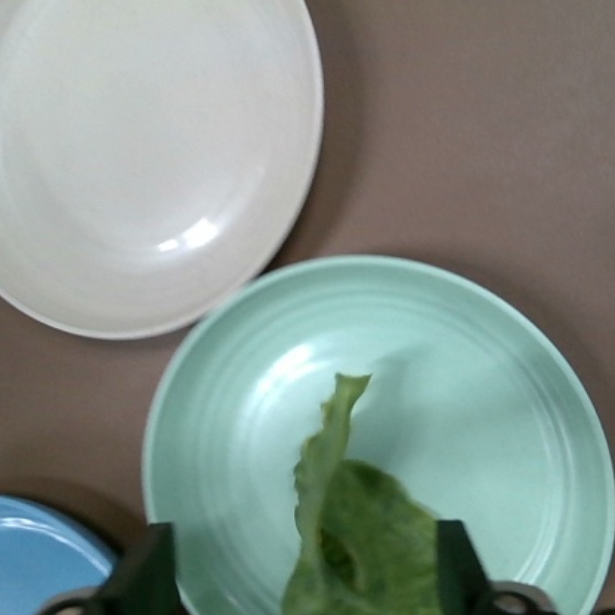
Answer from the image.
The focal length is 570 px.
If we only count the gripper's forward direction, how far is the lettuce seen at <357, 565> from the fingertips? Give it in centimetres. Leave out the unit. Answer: 4.8
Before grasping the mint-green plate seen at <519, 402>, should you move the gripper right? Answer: yes
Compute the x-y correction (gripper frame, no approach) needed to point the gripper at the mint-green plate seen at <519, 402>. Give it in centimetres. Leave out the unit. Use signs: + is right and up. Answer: 8.0, 2.4
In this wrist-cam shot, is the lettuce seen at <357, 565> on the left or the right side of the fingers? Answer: right
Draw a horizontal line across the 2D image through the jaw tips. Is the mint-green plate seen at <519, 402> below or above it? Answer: above
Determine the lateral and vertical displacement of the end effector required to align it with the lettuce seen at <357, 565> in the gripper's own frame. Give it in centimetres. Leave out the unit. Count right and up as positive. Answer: 1.6, -3.5
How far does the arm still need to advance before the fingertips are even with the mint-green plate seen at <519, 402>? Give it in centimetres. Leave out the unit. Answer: 6.5
